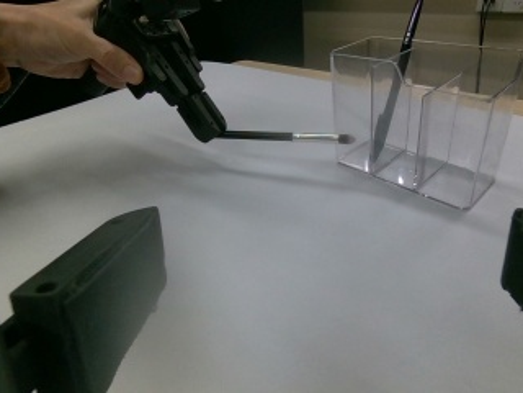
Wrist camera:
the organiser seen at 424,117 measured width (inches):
5.1
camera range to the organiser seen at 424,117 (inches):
9.6
